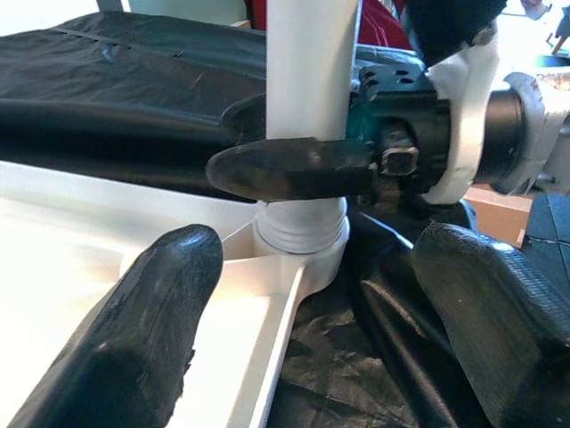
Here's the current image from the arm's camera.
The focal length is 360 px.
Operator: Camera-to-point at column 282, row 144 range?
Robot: The point at column 282, row 144 sits 0.15m from the camera.
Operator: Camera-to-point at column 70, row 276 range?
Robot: The point at column 70, row 276 sits 0.21m from the camera.
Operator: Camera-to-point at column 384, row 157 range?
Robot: The point at column 384, row 157 sits 0.14m from the camera.
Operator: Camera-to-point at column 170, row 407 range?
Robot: The point at column 170, row 407 sits 0.07m from the camera.
